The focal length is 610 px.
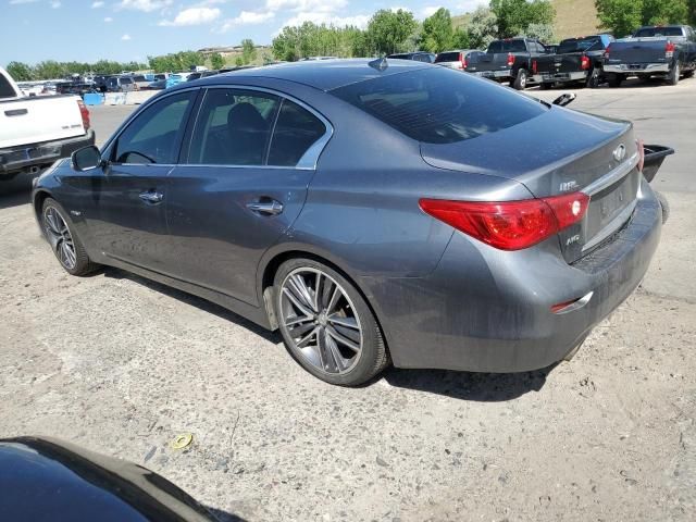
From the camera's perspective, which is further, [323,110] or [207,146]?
[207,146]

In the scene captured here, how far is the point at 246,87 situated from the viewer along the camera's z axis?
363 centimetres

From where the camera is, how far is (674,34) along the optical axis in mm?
19906

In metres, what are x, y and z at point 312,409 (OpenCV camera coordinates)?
(-0.19, 0.78, 3.19)

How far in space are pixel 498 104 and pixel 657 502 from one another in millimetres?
2187

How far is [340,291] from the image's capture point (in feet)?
10.2

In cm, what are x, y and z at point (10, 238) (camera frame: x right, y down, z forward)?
(-382, -25, 690)

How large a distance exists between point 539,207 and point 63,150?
7934mm

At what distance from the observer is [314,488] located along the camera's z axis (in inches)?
104

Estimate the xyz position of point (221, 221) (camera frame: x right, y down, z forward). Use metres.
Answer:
(-0.73, -0.23, 3.53)

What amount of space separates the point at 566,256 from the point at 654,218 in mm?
1020

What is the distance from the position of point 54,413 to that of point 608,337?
10.4 feet

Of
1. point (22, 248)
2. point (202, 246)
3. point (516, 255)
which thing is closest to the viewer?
point (516, 255)

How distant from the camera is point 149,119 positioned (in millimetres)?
4305

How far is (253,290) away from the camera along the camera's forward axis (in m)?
3.56

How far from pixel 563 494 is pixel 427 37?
60.7m

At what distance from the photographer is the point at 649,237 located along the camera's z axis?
317 cm

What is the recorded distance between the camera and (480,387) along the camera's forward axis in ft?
10.6

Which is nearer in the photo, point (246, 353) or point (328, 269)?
point (328, 269)

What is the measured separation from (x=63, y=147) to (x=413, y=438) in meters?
7.63

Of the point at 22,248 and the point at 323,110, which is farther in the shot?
the point at 22,248

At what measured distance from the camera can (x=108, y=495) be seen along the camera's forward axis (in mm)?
1752

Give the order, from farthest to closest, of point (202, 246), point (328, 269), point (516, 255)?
point (202, 246)
point (328, 269)
point (516, 255)
